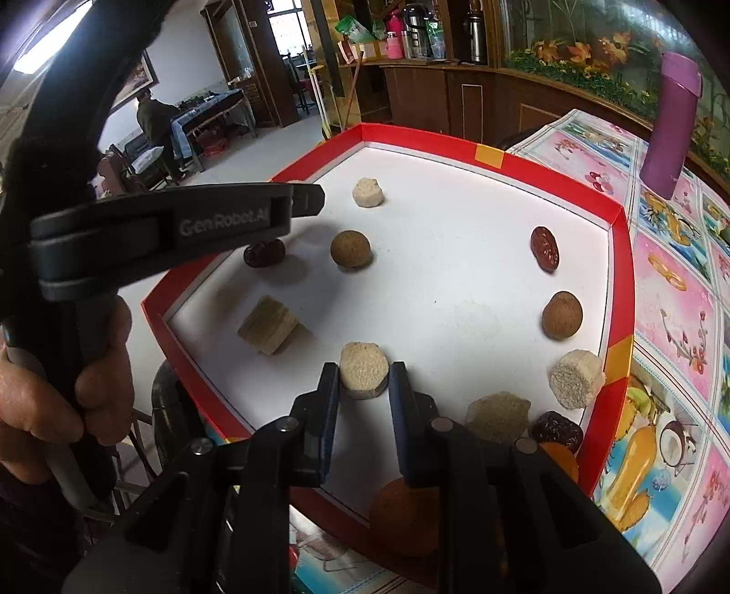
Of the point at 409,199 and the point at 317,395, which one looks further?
the point at 409,199

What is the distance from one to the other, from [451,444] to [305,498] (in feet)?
0.21

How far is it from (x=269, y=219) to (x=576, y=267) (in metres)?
0.18

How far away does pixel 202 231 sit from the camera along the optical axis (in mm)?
56

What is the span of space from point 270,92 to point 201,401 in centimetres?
377.2

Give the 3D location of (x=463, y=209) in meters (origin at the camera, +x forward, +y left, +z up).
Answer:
(0.188, -0.074, 0.067)

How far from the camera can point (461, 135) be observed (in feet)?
3.96

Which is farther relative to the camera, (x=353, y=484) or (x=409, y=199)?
(x=409, y=199)

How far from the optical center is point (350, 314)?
15.2 centimetres

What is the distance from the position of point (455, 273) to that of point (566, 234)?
10.3 centimetres

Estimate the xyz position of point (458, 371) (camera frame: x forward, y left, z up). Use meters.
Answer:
(0.125, -0.046, -0.033)

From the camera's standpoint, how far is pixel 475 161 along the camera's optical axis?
0.21 metres

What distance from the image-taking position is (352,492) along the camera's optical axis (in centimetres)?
10.2

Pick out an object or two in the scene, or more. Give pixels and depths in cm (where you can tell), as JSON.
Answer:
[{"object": "dark red date", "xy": [545, 249], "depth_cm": 14.4}, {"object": "red-rimmed tray", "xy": [621, 283]}, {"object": "brown ball", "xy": [350, 249], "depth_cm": 15.6}, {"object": "thick pale disc", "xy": [576, 379], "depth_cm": 9.5}, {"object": "dark wrinkled date", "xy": [558, 430], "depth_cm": 8.8}, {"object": "wedge-shaped beige chunk", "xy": [269, 326], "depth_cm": 13.3}]

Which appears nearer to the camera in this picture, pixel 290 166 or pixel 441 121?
pixel 290 166

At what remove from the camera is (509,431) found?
0.09 meters

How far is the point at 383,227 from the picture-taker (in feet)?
0.61

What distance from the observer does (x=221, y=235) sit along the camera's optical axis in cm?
6.1
